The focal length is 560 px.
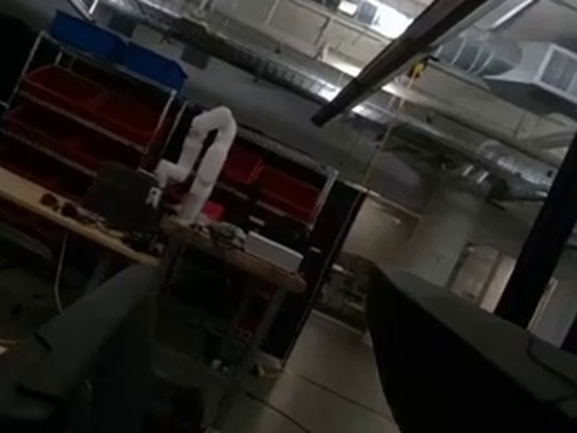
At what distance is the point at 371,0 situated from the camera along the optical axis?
140.12 inches

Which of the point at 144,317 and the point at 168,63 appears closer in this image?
the point at 144,317

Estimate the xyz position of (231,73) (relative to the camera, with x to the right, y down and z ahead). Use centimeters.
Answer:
(-49.7, -122.6, 475.2)

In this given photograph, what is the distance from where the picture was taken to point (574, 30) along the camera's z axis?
3537 mm

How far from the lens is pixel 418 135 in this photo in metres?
4.927

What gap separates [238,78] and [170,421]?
4285mm

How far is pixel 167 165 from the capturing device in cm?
275.8

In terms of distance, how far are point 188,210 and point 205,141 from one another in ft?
1.167

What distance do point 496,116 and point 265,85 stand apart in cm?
182.7

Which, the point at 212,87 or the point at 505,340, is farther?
the point at 212,87

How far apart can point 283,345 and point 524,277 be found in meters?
3.468

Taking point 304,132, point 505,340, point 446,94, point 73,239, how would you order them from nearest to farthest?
point 505,340 → point 73,239 → point 446,94 → point 304,132

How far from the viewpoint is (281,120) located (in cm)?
482.3

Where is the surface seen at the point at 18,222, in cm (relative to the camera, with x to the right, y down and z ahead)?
(-190.3, 4.6, 374.4)

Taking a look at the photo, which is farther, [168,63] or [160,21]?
[160,21]

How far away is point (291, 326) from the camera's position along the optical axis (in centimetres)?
398.2

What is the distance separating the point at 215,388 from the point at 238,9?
2778mm

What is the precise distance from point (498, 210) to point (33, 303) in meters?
3.874

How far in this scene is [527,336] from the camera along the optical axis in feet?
0.261

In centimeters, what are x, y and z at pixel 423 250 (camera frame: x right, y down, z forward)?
(113.4, 28.4, 501.2)

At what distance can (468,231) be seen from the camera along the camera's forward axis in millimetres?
5079

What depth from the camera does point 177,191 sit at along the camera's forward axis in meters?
2.840

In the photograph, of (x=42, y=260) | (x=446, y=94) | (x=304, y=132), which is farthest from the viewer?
(x=304, y=132)
